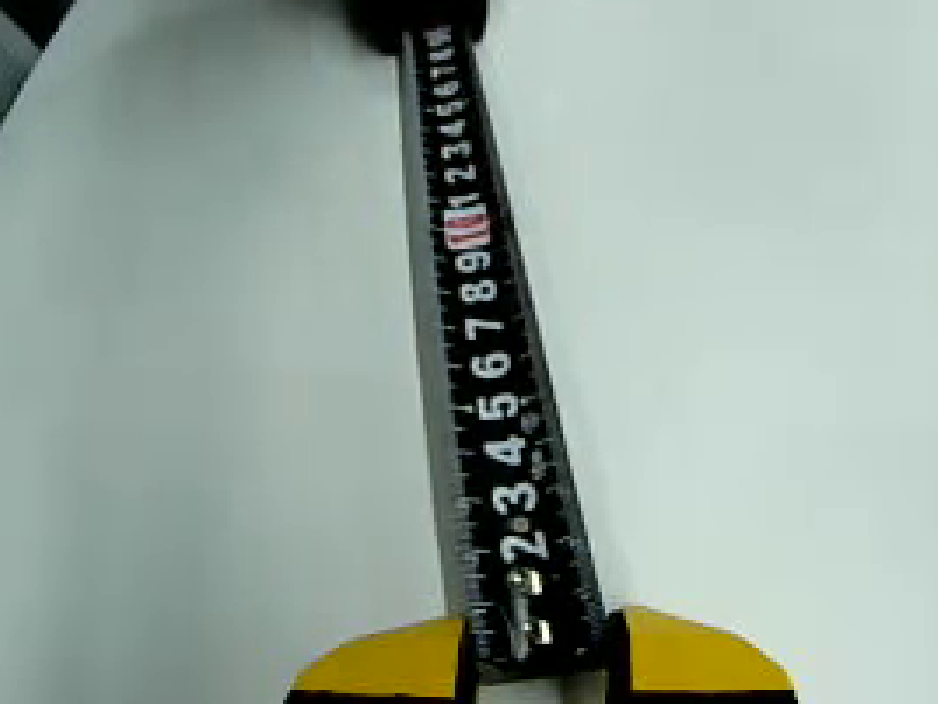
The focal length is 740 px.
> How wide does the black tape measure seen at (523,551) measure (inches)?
It's about 1.0 inches across.
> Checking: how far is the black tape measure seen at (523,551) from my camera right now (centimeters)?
I'd say 12.6 centimeters.
